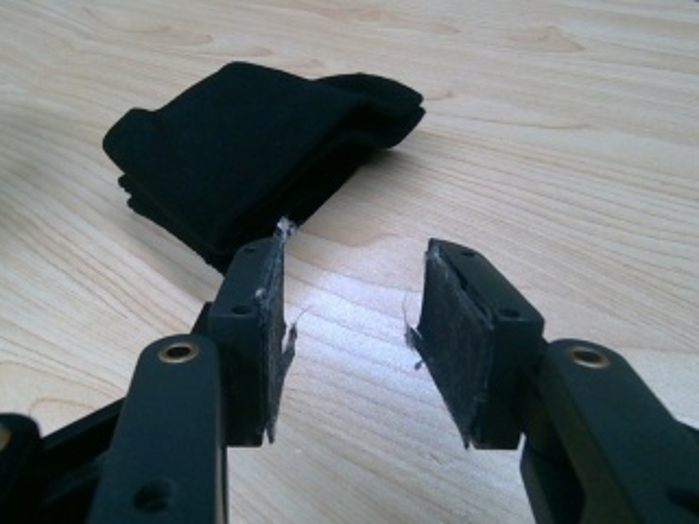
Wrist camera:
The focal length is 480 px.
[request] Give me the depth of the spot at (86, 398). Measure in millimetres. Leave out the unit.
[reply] 163
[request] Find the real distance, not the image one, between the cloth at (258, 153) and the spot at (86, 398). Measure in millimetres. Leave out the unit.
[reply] 108
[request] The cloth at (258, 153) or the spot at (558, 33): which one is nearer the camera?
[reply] cloth at (258, 153)
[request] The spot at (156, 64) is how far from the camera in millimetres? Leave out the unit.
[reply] 296
